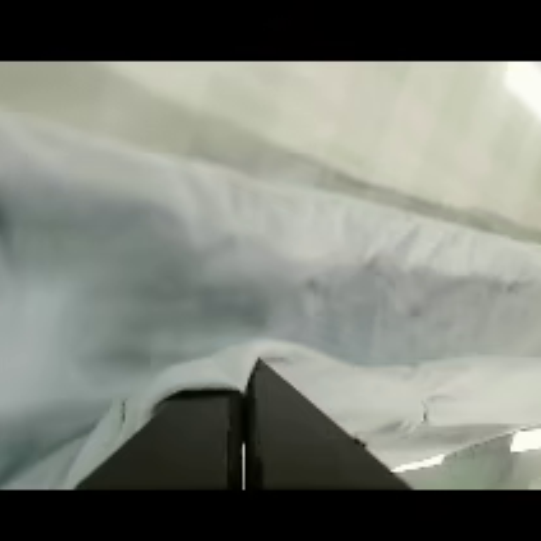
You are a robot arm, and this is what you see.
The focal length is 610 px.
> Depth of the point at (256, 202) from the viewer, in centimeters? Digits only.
26.6
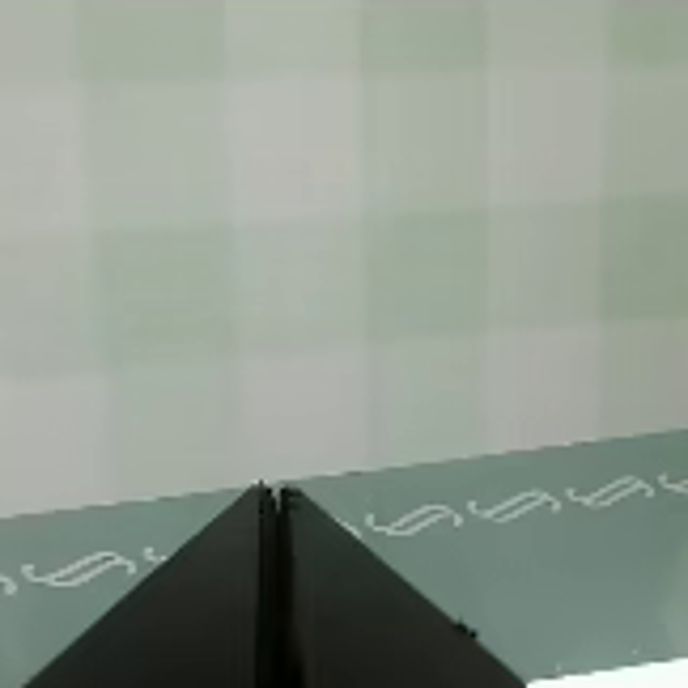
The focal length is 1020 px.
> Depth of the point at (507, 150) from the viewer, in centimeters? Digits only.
30.5
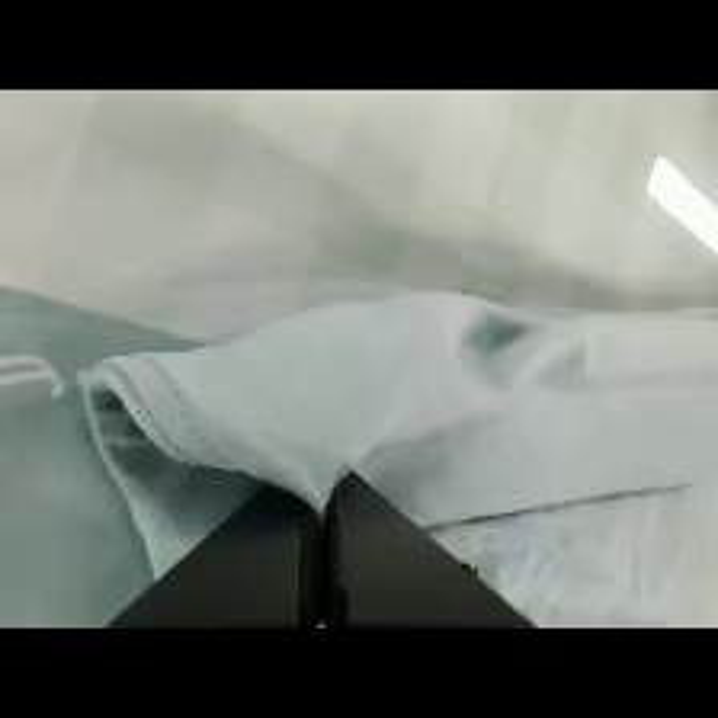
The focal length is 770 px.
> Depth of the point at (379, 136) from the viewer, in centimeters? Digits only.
25.7
